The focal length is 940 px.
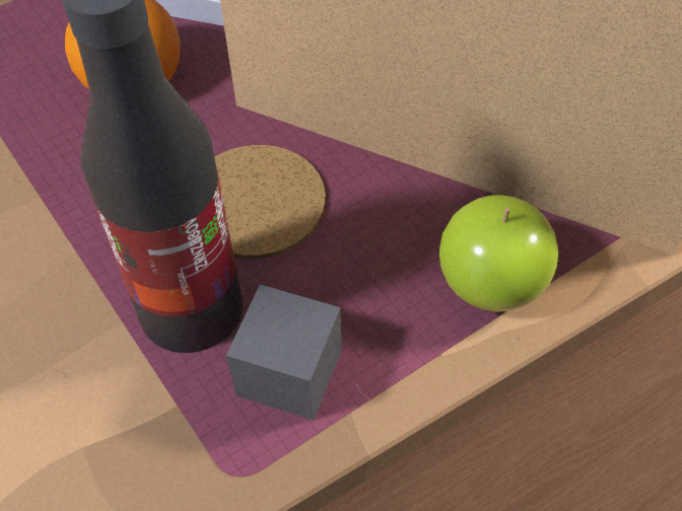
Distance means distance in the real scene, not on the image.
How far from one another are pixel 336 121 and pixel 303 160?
0.033m

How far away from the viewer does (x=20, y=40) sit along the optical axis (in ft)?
2.233

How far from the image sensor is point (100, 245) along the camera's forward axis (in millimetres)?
575

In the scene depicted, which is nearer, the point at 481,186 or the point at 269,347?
the point at 269,347

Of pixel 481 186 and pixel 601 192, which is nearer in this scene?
pixel 601 192

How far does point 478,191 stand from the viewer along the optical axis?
0.594m

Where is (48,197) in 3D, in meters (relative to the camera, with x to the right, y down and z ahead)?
(-0.185, -0.037, 0.598)

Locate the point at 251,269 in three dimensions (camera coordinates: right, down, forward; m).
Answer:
(-0.054, 0.008, 0.563)

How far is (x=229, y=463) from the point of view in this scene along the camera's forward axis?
49.3 centimetres

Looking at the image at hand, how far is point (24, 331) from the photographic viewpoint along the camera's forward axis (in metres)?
0.542

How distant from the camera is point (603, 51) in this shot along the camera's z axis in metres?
0.471

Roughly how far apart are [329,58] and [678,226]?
0.747 feet

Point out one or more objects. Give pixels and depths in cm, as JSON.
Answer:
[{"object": "bottle", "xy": [154, 183], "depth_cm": 41.4}, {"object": "cube", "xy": [285, 351], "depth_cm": 47.9}, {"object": "coaster", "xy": [269, 199], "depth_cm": 58.8}]

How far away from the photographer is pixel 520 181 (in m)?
0.574

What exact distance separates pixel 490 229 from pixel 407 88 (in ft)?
0.351

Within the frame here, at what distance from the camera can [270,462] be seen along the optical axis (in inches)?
19.42

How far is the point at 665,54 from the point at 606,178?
0.327 ft

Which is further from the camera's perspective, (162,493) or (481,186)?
(481,186)
